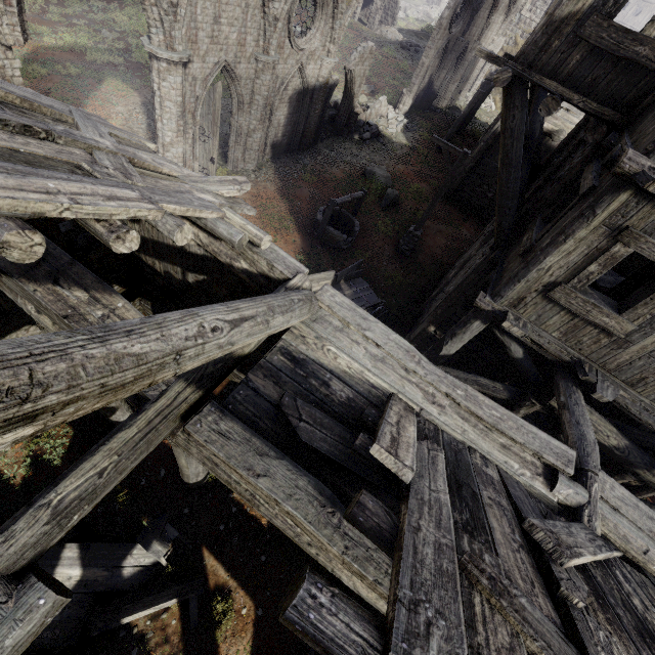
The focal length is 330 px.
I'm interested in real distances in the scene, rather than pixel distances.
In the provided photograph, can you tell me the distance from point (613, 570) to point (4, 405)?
5.28 meters

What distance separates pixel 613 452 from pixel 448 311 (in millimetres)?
4658

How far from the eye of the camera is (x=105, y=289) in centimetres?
395

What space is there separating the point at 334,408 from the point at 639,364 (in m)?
5.57

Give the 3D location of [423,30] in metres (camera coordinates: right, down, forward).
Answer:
(12.41, -38.55, 42.47)

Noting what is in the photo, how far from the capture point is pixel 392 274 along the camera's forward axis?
14180 mm

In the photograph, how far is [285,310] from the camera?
12.1 feet

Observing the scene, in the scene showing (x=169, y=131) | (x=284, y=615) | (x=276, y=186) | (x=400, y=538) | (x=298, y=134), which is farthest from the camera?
(x=298, y=134)

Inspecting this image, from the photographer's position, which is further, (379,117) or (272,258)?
(379,117)

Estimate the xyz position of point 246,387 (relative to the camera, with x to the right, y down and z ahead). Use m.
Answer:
(-0.97, 0.71, 3.89)

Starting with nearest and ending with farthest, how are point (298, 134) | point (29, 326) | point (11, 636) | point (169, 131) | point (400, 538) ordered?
point (400, 538) → point (11, 636) → point (29, 326) → point (169, 131) → point (298, 134)

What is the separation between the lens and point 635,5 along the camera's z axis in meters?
48.8

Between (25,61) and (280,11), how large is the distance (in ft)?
42.4

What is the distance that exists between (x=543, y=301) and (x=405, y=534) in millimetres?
5477

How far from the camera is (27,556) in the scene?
2555 mm

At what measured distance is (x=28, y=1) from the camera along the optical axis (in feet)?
61.4

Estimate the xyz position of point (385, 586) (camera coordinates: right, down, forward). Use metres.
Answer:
(0.54, 2.42, 3.06)

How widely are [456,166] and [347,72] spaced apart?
9.17 meters

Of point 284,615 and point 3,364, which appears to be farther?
point 284,615

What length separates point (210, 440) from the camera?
3342 mm

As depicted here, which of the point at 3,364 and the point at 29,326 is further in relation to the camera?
the point at 29,326

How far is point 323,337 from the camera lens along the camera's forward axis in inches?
183

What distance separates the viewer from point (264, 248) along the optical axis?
4730mm
